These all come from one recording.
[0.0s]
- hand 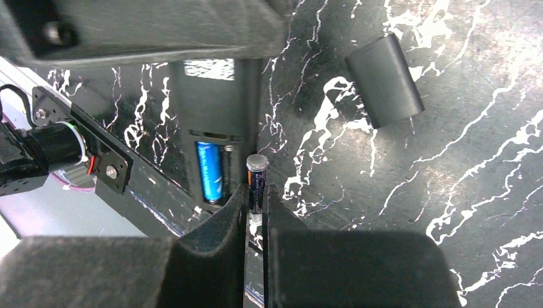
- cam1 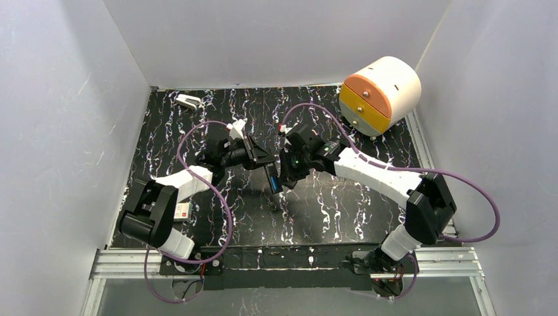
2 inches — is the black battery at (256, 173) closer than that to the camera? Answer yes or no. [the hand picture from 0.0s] No.
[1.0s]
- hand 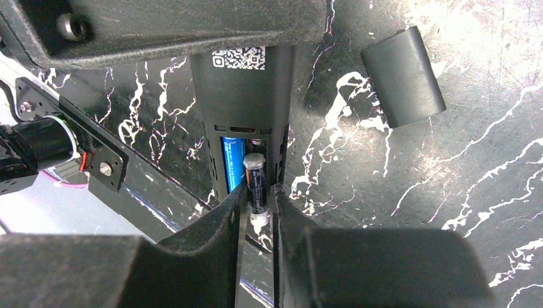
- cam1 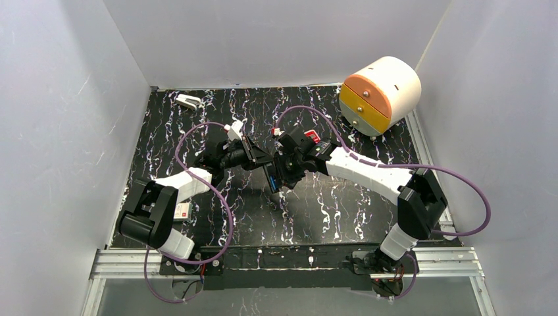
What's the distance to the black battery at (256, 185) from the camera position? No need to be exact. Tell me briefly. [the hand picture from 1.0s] Roughly 5 inches from the viewpoint.
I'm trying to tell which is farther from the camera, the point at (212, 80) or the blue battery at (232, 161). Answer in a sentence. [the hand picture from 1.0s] The blue battery at (232, 161), it's more distant.
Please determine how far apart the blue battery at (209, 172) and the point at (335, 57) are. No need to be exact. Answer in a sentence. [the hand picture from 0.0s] The distance is about 6 inches.
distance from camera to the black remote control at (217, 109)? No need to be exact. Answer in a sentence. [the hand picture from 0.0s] I'd say 5 inches.
